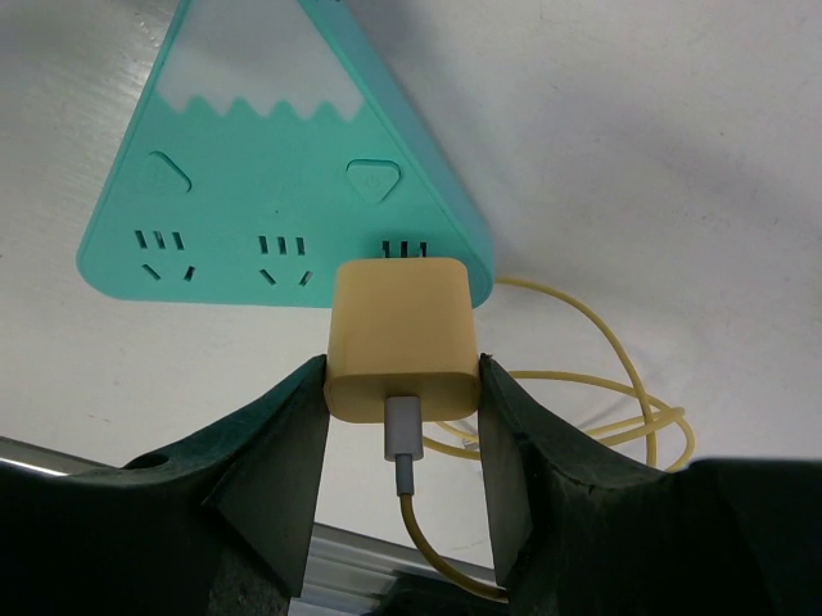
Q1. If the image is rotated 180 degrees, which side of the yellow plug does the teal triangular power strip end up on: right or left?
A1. right

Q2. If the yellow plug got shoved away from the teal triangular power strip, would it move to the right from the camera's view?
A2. yes

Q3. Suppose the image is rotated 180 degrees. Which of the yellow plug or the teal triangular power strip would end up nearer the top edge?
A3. the yellow plug

